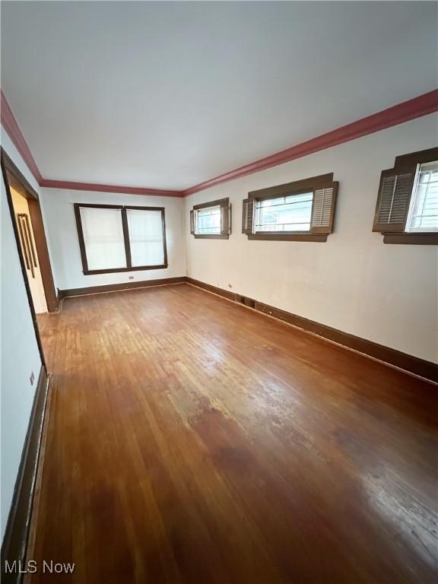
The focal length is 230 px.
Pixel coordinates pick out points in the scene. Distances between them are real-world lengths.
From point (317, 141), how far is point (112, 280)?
519 cm

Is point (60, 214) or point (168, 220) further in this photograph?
point (168, 220)

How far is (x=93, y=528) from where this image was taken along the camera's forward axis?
1.14 m

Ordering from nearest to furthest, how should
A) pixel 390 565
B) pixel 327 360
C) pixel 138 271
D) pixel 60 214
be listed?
pixel 390 565 < pixel 327 360 < pixel 60 214 < pixel 138 271

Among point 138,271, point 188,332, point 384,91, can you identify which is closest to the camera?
point 384,91

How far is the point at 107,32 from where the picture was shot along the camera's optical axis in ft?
4.33

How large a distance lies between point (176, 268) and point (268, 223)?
347 centimetres

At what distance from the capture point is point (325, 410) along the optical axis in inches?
75.5

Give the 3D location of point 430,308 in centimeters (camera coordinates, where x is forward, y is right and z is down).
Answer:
(219, 203, 16)

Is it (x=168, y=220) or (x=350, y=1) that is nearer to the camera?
(x=350, y=1)

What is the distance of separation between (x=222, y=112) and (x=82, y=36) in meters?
1.22

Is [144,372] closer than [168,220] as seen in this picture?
Yes

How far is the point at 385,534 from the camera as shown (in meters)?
1.12

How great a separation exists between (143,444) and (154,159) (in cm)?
365

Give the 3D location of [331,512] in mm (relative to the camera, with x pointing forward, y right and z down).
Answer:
(1212, 602, 1177)

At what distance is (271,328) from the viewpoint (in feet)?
11.6

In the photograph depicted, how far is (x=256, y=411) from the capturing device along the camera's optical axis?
1.92m

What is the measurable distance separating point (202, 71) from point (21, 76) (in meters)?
1.31

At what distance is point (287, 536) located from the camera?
1.12 m

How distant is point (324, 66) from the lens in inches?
63.5

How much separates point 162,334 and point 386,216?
309 cm

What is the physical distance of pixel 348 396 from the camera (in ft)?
6.79

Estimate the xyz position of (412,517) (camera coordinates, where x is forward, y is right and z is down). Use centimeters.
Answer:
(119, 101, 118)
